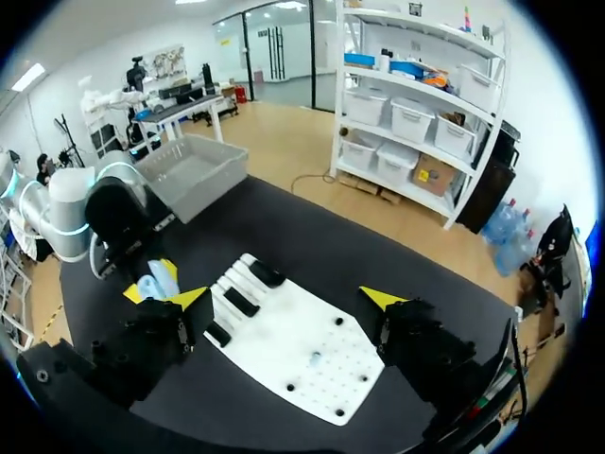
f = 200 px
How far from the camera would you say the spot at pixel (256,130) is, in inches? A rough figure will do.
approximately 102in
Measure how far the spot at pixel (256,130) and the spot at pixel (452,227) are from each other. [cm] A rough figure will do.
approximately 263cm
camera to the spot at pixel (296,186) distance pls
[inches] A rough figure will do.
approximately 67in
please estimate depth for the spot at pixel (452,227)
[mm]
approximately 1303mm
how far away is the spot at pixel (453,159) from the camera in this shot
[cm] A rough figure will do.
approximately 97cm
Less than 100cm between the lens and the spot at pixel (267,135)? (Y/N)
N
